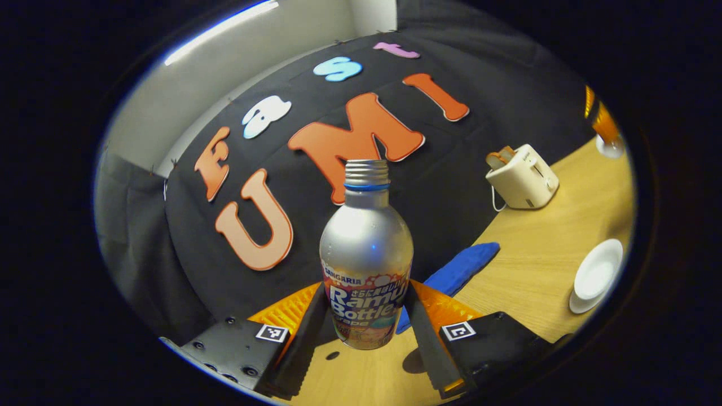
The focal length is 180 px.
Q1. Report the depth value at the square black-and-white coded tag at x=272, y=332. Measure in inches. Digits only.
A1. 2

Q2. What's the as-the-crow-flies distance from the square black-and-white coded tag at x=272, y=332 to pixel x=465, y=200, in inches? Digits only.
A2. 22

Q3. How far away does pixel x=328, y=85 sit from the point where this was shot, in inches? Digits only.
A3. 20

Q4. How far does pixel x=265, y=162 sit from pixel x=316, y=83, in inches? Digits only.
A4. 15

